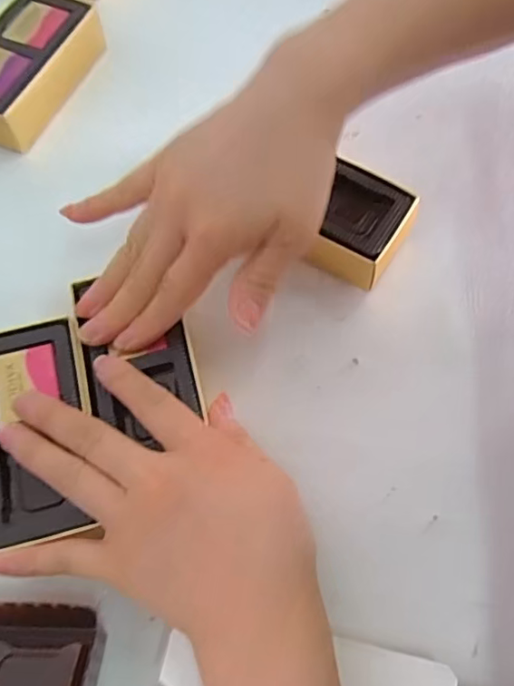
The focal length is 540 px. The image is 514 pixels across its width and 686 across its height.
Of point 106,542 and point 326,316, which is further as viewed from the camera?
point 326,316

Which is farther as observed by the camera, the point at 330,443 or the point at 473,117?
the point at 473,117

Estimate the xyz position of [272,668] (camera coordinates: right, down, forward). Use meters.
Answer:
(0.006, 0.128, 0.196)

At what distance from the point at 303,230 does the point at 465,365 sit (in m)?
0.129

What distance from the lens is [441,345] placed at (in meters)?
0.313

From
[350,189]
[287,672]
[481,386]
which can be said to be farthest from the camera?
[350,189]

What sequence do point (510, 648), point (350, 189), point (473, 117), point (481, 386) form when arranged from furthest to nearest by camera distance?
point (473, 117)
point (350, 189)
point (481, 386)
point (510, 648)

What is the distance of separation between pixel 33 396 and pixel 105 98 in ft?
0.873

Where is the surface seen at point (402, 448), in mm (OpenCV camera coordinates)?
(80, 58, 280)

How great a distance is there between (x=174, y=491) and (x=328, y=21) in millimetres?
228

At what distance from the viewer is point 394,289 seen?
0.330m

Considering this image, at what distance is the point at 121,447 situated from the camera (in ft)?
0.812

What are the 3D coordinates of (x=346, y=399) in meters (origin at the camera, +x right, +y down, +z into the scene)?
(0.052, 0.033, 0.296)

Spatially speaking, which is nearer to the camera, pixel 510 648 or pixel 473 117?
pixel 510 648

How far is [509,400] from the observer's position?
0.293m

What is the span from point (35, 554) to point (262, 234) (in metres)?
0.179

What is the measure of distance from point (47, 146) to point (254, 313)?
230 millimetres

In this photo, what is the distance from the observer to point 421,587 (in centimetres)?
24.8

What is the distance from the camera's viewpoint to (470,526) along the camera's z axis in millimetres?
260

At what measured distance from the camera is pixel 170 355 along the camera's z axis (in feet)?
0.951

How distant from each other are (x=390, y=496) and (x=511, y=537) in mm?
65

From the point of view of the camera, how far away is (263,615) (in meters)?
0.206

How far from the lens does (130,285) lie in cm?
28.8
